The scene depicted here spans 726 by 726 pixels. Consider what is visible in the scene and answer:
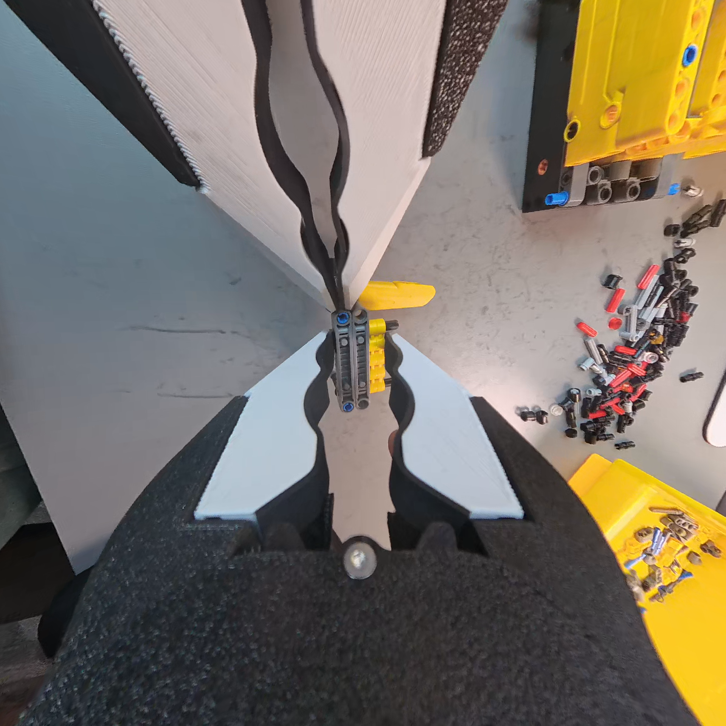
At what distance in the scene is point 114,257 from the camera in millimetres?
139

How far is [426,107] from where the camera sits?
2.62 inches

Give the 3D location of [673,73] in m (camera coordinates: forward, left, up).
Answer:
(0.094, -0.096, 0.089)

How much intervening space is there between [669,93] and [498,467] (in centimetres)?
12.8

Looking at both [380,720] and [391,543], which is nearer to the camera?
[380,720]

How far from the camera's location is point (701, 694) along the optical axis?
1.011ft

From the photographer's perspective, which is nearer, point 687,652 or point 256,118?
point 256,118

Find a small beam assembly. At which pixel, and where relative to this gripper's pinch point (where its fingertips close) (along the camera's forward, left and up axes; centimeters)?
[353, 359], offset (-1.0, 0.4, -1.3)

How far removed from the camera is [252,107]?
0.207 ft

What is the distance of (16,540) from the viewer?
257 mm

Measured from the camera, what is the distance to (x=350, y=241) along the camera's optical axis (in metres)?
0.091

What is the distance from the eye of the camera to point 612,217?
18.6 cm

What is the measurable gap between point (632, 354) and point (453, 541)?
24.7 centimetres

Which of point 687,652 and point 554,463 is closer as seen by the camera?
point 554,463

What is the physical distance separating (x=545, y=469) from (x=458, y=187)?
0.147 meters

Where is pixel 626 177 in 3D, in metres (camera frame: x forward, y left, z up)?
(0.135, -0.117, 0.083)

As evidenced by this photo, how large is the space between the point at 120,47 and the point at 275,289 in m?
0.106

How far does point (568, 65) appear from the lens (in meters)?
0.132
